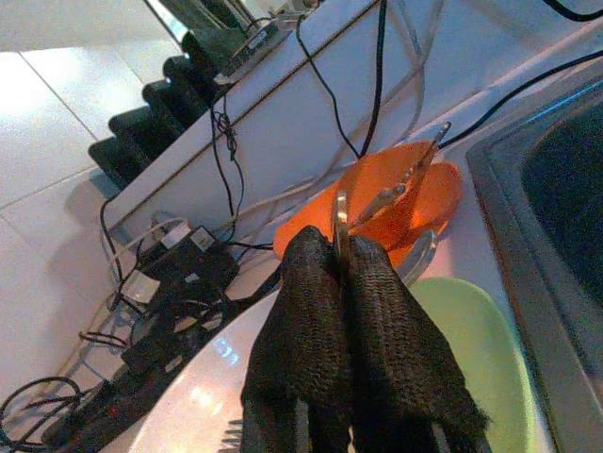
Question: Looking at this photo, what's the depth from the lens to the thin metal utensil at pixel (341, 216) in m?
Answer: 0.091 m or so.

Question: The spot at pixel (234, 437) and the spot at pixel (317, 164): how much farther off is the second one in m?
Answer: 0.333 m.

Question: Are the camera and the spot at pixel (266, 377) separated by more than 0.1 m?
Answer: No

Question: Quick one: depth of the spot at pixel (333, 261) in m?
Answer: Roughly 0.085 m.

